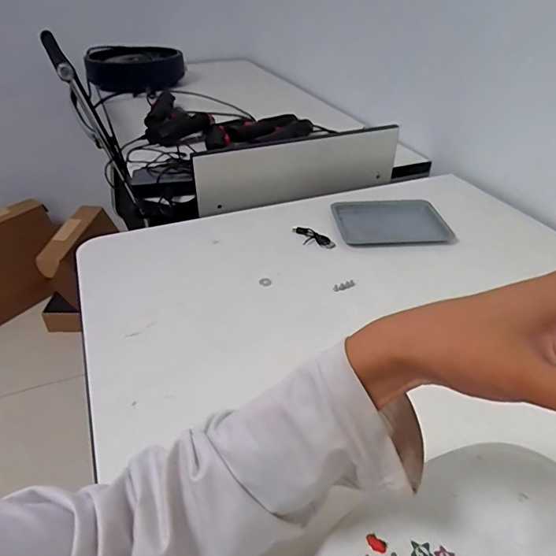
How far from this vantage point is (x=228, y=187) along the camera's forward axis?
78.2 centimetres

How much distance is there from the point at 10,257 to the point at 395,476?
4.942 feet

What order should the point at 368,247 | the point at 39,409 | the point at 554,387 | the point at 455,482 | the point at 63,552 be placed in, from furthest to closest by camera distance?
the point at 39,409 → the point at 368,247 → the point at 455,482 → the point at 63,552 → the point at 554,387

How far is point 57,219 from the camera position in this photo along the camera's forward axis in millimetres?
1681

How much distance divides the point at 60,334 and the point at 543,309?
1.564 m

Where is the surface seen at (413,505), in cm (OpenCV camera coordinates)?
(9.2, 15.6, 31.1)

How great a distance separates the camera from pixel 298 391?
25.3cm

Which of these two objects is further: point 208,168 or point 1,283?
point 1,283

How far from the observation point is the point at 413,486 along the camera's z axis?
266 millimetres

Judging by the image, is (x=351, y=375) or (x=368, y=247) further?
(x=368, y=247)

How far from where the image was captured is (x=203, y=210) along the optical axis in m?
0.779

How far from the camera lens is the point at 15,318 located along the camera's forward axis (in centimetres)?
155.7

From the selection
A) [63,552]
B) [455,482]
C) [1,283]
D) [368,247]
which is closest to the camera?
[63,552]

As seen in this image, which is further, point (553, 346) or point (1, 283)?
point (1, 283)

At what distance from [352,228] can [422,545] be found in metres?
0.484

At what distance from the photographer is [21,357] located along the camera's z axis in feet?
4.753

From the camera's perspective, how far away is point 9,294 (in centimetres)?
151.8

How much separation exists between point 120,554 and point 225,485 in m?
0.066

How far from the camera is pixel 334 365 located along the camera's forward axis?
24.7 centimetres

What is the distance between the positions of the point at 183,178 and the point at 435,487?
62.7 cm

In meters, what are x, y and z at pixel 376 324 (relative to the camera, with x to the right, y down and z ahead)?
(0.053, 0.025, 0.245)

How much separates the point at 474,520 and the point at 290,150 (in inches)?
24.72

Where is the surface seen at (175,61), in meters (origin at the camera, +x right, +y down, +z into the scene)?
(-0.296, -0.625, 1.308)
